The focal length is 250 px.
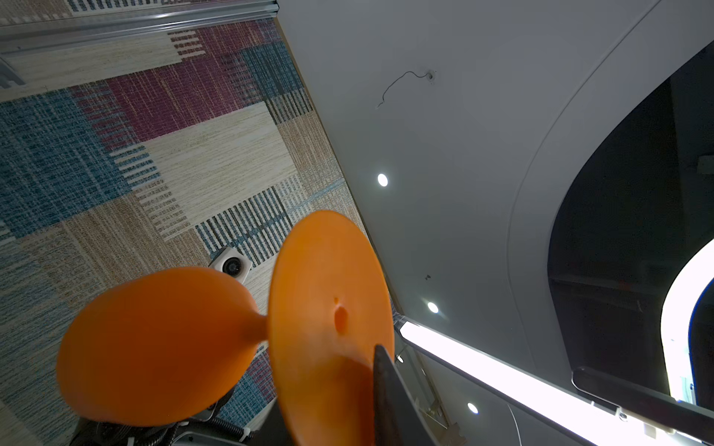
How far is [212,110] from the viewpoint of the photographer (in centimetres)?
62.4

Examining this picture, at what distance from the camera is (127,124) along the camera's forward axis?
54.2cm

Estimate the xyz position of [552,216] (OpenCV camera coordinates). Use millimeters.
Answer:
(1212, 3, 1440)

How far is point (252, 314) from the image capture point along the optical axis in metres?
0.133

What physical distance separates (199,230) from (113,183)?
0.607 feet

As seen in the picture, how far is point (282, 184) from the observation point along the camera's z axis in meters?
0.708

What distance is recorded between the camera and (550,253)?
5.288ft

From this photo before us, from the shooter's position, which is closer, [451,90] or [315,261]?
[315,261]

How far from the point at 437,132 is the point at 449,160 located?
201mm

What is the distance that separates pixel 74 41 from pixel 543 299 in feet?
8.035

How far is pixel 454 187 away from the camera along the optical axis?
1837mm

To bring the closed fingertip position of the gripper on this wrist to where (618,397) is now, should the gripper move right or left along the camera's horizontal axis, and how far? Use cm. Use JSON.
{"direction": "right", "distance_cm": 43.2}

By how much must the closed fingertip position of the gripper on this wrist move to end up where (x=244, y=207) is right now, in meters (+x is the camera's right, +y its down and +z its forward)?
(-0.257, -0.071, 0.565)

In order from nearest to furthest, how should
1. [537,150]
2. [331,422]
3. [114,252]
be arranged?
[331,422] < [114,252] < [537,150]

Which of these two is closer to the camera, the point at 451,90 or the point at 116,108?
the point at 116,108

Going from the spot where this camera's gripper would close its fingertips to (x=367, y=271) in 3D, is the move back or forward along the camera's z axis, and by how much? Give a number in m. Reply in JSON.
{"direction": "forward", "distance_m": 0.023}

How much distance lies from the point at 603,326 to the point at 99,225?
281.1 centimetres

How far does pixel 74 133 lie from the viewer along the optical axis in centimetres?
50.1

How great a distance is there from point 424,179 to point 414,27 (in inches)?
38.20

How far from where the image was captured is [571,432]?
0.469m

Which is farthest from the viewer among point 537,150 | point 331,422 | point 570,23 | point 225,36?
point 537,150

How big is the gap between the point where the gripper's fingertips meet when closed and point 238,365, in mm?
66

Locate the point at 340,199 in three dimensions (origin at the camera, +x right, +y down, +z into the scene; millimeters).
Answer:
(-8, -50, 801)

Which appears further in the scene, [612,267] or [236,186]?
[612,267]

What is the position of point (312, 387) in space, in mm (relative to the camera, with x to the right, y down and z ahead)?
(-8, 45, 70)

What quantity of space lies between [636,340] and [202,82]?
9.178 ft

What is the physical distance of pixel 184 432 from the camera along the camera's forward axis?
0.997 ft
